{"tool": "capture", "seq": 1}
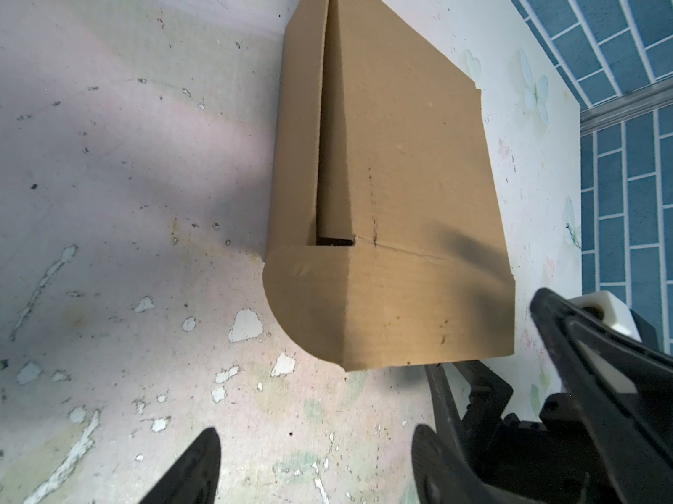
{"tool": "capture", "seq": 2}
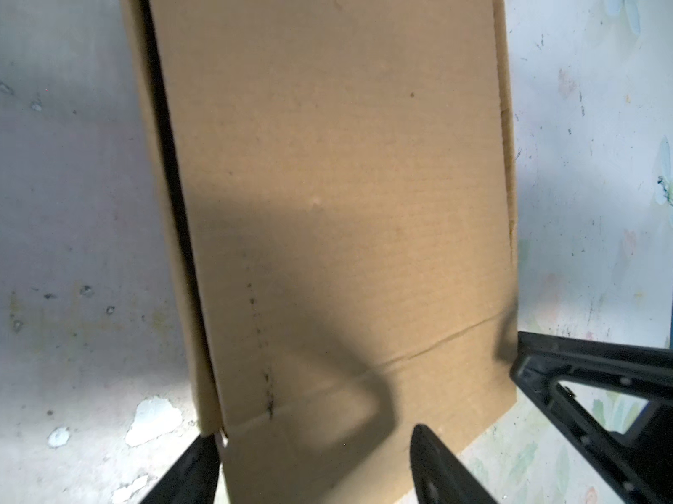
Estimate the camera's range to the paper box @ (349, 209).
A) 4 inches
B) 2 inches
A

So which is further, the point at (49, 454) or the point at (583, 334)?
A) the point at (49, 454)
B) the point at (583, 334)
B

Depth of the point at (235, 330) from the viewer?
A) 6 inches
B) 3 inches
B

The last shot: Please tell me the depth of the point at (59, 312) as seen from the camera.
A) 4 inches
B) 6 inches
A

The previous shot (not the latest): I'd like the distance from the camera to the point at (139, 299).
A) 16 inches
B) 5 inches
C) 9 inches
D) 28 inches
B

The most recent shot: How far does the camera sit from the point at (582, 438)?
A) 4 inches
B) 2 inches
A

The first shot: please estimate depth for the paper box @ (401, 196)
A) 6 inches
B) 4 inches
A

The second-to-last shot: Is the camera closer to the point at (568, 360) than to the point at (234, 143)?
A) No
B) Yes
B

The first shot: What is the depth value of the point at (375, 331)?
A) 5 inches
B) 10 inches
A

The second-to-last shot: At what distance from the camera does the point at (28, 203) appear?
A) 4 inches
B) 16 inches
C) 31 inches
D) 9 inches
A

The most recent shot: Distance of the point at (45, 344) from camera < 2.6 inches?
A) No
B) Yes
A

